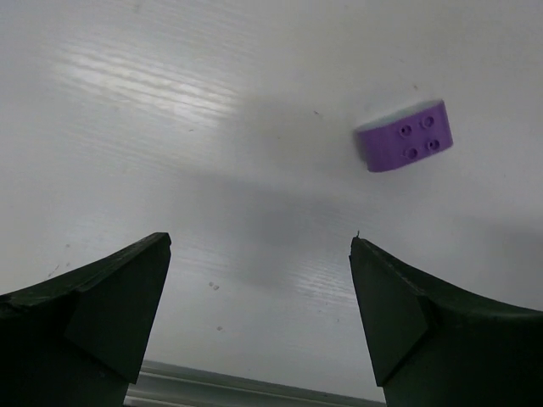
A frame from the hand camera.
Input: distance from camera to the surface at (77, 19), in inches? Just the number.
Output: 8.6
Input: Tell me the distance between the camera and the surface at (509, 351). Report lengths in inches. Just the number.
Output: 2.0
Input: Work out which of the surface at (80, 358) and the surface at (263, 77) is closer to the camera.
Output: surface at (80, 358)
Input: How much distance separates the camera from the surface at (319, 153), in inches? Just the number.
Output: 10.0
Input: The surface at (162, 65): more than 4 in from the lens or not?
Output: yes
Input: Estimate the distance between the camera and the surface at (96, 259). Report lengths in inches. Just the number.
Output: 10.2
